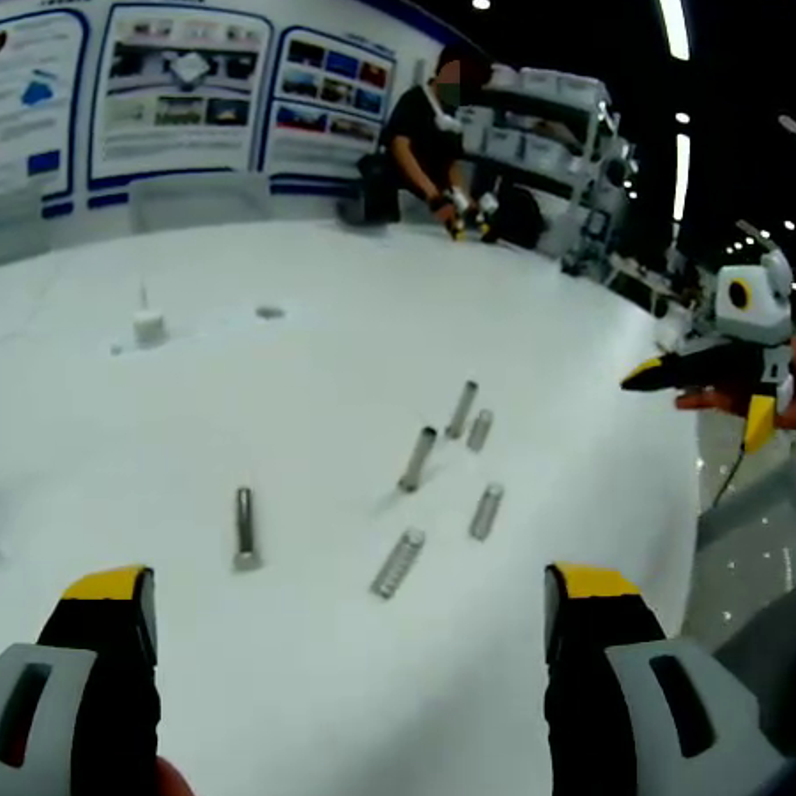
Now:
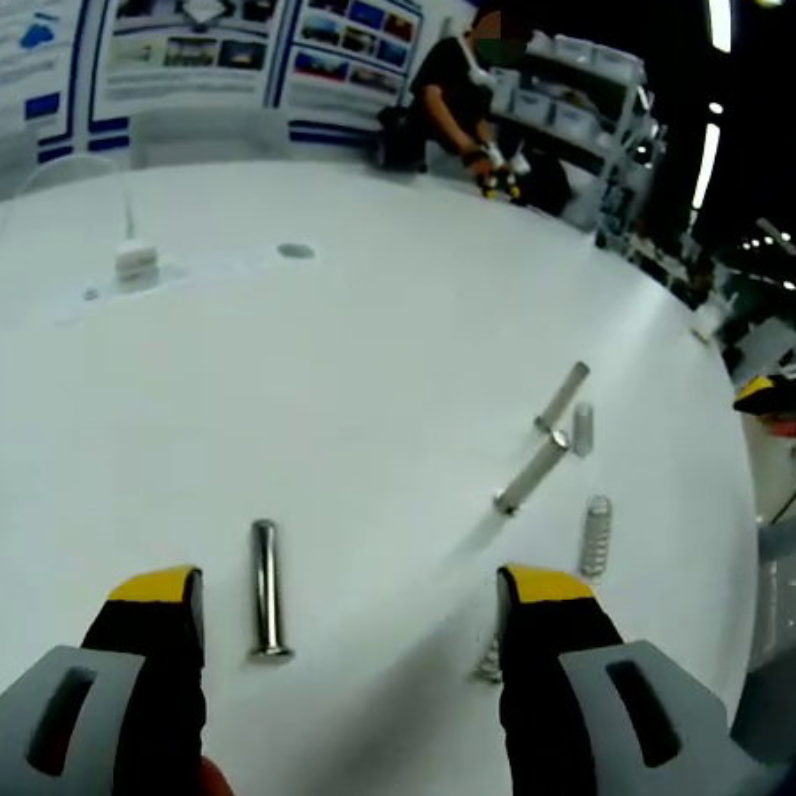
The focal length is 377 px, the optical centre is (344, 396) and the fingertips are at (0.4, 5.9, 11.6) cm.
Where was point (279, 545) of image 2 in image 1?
[253, 503]
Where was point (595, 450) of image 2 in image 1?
[488, 445]
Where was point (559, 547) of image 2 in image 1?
[457, 517]
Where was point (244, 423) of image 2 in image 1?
[234, 436]
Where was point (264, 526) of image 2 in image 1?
[246, 491]
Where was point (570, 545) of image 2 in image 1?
[466, 516]
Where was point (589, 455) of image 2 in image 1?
[483, 449]
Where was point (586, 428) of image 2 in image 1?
[482, 429]
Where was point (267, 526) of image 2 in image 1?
[248, 492]
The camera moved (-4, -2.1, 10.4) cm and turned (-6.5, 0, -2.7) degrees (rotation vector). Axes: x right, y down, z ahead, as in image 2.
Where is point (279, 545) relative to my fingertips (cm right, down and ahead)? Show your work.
Same point in image 1: (253, 503)
Lens distortion: small
With the camera's turn undone = (253, 503) rotated by (6.5, 0, 2.7) degrees = (251, 454)
Disparity in y = 454 - 545 = -91 px
Pixels from centre = 454 - 396 = 58 px
Depth = (focal length * move down - pixels from centre * move ahead) / disparity = (377 * (-2.1) - 58 * 10.4) / (-91) = (-791.7 - 603.2) / (-91) = -1394.9 / (-91) = 15.3 cm
Right of the camera ~ -2.8 cm
Down from the camera ~ 6.5 cm
From the fingertips = (right, down, depth) - fingertips = (-2.8, 6.5, 15.3) - (0.4, 5.9, 11.6) = (-3.2, 0.6, 3.7) cm
Between the fingers? no
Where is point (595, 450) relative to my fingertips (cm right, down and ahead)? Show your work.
Same point in image 1: (488, 445)
Lens distortion: too large to triangulate
Estimated depth ~ 24.1 cm
Right of the camera ~ 19.3 cm
Down from the camera ~ 4.1 cm
From the fingertips = (right, down, depth) - fingertips = (19.3, 4.1, 24.1) - (0.4, 5.9, 11.6) = (18.9, -1.8, 12.5) cm
Between the fingers? no
